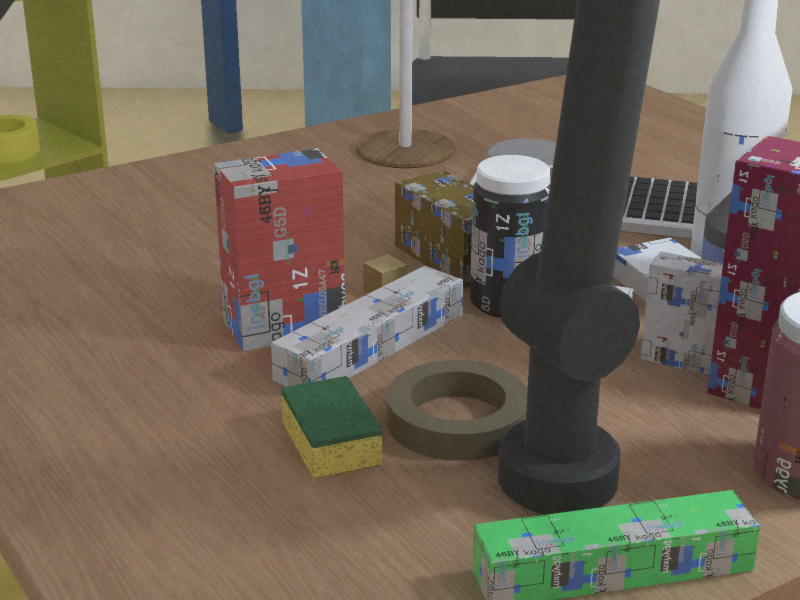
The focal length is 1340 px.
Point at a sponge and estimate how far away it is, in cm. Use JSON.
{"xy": [331, 426], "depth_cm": 100.3}
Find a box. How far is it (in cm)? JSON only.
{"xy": [681, 311], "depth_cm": 112.6}
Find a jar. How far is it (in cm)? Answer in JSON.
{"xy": [505, 223], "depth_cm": 118.3}
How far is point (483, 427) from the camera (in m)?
1.020
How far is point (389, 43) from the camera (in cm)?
361.1
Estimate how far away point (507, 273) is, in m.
1.205
